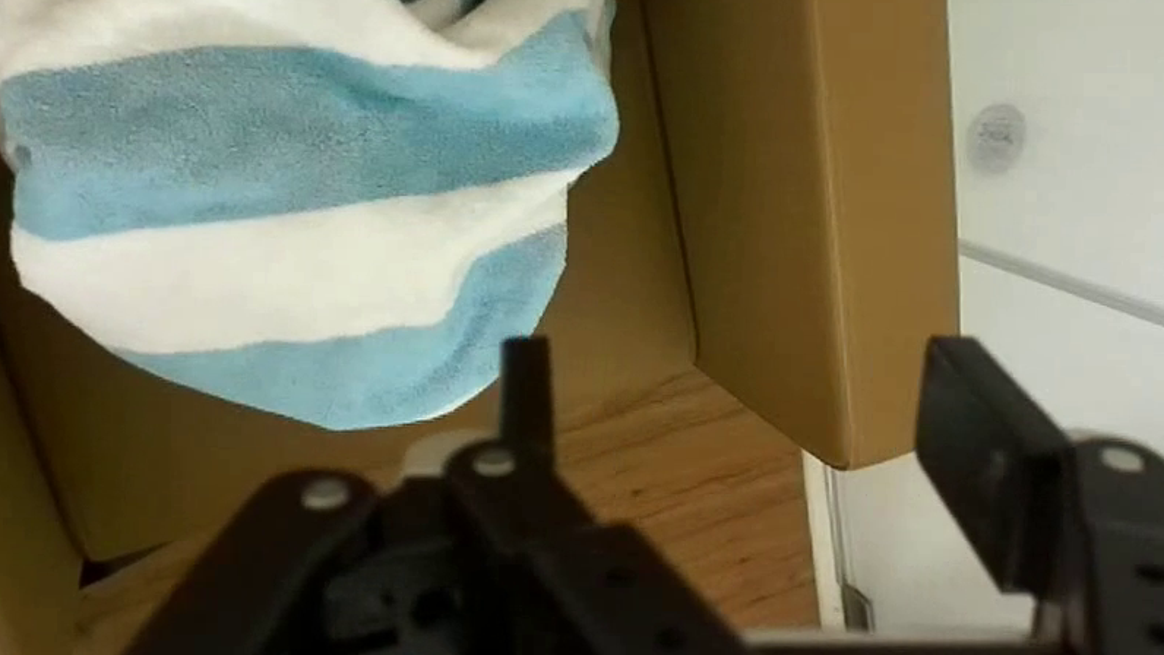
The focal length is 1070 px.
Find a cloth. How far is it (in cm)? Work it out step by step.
Location: (296, 136)
Edge pixels: (1, 151), (618, 110)
Apparent size = √((618 - 1)² + (151 - 110)²) = 618 px
Actual size ≈ 33.3 cm
Depth = focal length · actual size / apparent size = 1070 · 33.3 / 618 = 57.7 cm
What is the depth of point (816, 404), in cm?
81.3
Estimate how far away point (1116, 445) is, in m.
0.126
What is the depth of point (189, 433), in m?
0.813
